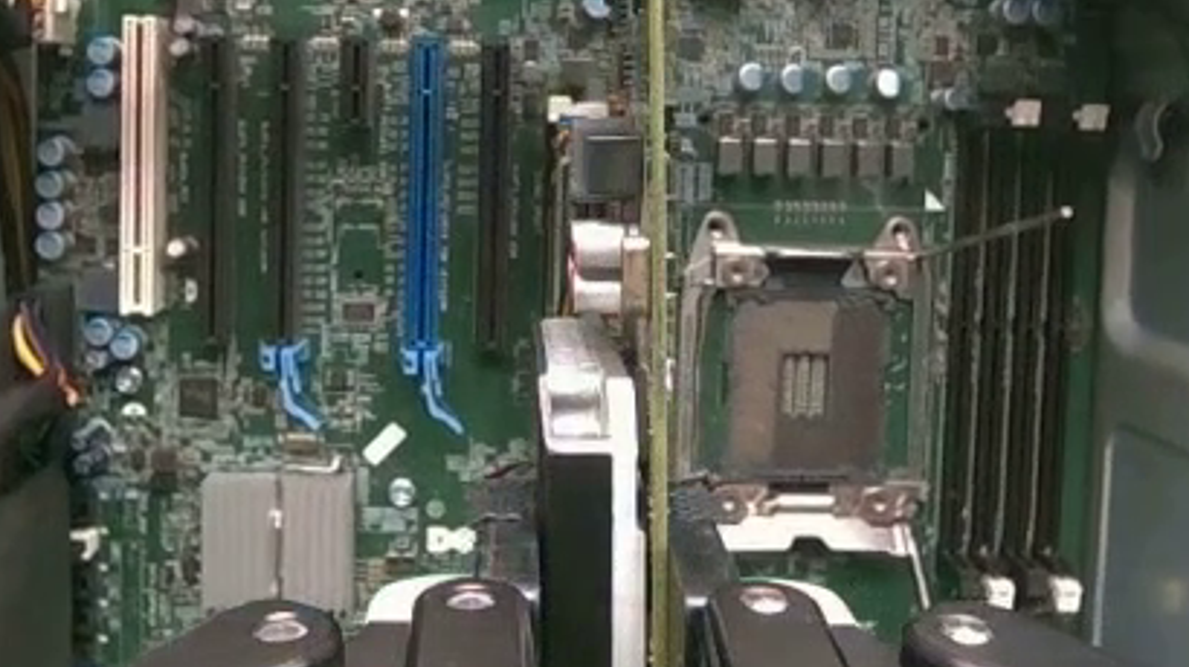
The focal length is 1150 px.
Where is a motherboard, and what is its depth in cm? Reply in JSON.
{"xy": [340, 152], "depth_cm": 34.0}
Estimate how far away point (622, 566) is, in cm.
12.3
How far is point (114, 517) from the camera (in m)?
0.342
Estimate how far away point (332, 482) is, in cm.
33.9
